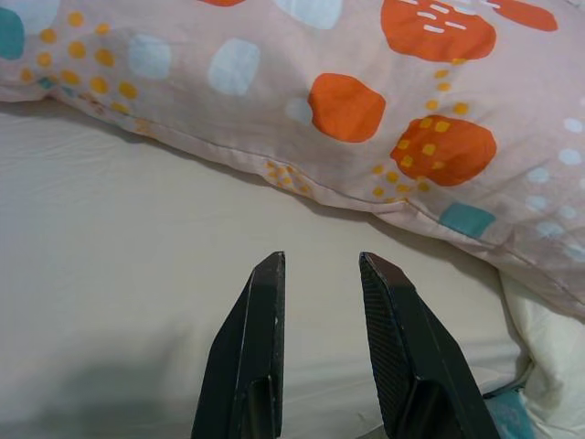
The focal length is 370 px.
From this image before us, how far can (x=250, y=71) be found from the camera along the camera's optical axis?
0.28 metres

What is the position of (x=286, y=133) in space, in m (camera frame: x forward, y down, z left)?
(0.306, -0.068, 0.003)

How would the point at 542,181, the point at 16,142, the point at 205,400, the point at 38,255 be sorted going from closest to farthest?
the point at 205,400 < the point at 542,181 < the point at 38,255 < the point at 16,142

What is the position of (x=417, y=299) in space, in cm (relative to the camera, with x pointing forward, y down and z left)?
(8.3, 1.9, -2.9)

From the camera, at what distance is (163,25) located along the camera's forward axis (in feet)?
0.96

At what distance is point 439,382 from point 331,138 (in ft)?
0.79

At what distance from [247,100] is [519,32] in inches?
9.14

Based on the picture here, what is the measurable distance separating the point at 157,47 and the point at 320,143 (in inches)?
5.92

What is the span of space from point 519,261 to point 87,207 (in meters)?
0.39

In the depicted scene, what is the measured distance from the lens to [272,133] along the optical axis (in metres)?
0.31

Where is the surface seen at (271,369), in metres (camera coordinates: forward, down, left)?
(0.068, 0.028, 0.003)

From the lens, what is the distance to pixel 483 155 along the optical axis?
27.7 centimetres

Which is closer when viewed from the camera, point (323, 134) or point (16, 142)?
point (323, 134)

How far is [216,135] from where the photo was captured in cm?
32.7

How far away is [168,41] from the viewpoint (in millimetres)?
291

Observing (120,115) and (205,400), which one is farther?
(120,115)

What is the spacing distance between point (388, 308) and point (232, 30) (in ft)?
0.89

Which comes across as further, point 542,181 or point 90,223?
point 90,223

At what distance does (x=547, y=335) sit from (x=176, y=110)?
0.38 metres

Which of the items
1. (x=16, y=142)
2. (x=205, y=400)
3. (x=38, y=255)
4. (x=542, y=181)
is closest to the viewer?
(x=205, y=400)

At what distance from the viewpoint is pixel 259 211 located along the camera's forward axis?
35.2 cm

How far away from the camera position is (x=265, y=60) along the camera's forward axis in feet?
0.93

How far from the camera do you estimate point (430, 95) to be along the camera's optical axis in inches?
10.98
